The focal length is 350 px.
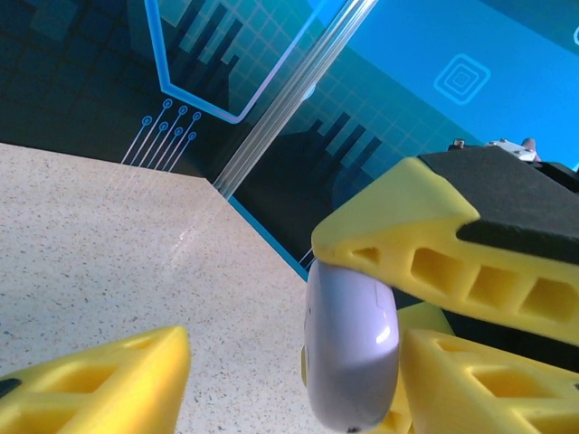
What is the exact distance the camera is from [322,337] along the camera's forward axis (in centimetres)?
8.2

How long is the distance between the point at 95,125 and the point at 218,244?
0.827 ft

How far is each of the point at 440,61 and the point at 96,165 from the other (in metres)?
0.63

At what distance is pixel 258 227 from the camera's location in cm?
79.4

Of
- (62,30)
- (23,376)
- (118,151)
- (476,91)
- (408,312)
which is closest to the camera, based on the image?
(23,376)

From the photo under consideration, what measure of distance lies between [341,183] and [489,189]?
661 millimetres

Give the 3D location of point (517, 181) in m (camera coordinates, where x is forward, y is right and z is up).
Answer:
(0.086, 0.057, 0.009)

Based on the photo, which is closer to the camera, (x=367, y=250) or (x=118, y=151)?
(x=367, y=250)

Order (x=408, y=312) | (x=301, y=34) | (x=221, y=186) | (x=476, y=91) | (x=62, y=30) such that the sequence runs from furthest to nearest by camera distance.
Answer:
(x=221, y=186) > (x=301, y=34) > (x=476, y=91) > (x=62, y=30) > (x=408, y=312)

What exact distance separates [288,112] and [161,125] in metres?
0.29

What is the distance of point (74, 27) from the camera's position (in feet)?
1.30

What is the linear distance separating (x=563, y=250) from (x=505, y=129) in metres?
0.66

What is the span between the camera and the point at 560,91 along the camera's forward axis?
0.58m

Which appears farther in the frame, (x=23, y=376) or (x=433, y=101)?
(x=433, y=101)

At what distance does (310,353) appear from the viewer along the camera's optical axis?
0.09 m

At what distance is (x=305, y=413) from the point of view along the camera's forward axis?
15.38 inches

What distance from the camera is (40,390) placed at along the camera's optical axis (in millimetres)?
64

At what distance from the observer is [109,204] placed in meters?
0.47

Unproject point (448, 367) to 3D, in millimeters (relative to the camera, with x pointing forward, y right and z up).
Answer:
(71, 32, -31)

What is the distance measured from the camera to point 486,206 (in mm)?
75

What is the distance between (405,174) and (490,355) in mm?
47

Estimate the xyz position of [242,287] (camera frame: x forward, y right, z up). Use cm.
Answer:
(51.8, -7.0, -10.5)

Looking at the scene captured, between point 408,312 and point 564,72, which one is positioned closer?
point 408,312
